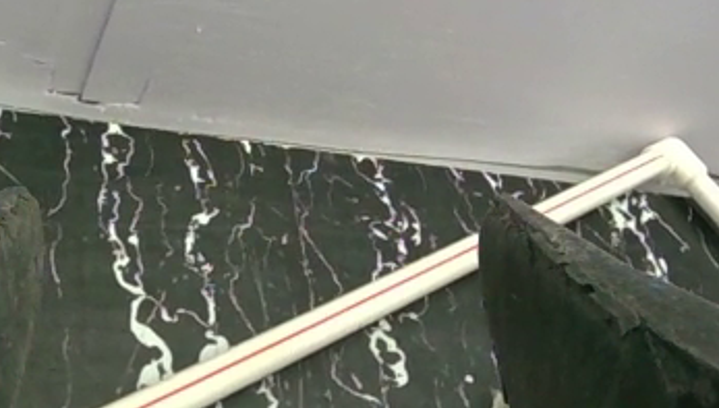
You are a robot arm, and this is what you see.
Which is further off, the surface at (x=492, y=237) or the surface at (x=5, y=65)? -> The surface at (x=5, y=65).
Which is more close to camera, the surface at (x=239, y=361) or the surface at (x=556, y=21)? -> The surface at (x=239, y=361).
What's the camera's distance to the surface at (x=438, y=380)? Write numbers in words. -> Sixty-five centimetres.
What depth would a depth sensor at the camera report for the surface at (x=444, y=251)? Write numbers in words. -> Sixty-nine centimetres.
